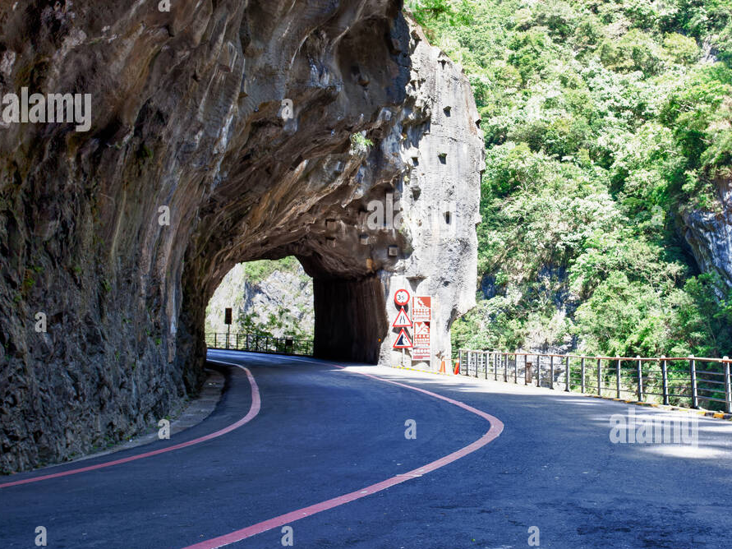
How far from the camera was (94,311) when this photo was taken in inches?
444

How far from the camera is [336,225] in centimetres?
3286

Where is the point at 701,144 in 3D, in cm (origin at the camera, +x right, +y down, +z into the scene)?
(1863, -723, 4314)

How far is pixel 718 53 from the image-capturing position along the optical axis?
56539 millimetres

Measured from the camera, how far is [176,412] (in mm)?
14949

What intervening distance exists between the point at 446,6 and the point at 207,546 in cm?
3066

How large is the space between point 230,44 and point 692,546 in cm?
1040

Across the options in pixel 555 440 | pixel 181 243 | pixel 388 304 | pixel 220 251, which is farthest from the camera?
pixel 388 304

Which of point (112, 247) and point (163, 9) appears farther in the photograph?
point (112, 247)

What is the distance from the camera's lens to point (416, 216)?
35.5m

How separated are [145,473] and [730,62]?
50.3 m

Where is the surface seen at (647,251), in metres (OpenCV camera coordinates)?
(16.62, -1.38, 46.10)

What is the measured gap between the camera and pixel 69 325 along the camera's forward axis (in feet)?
34.3

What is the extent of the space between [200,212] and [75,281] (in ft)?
27.4

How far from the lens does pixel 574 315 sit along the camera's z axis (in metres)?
48.0

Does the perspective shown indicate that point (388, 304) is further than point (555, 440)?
Yes

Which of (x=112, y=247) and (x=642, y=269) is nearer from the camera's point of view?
(x=112, y=247)

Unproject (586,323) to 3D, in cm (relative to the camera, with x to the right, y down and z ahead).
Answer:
(1237, 275, 4419)

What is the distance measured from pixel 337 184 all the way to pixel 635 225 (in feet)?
93.2

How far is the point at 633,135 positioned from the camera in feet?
182

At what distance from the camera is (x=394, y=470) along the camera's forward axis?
851cm

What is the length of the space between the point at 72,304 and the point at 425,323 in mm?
26270

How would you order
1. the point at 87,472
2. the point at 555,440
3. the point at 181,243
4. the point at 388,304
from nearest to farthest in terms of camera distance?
1. the point at 87,472
2. the point at 555,440
3. the point at 181,243
4. the point at 388,304
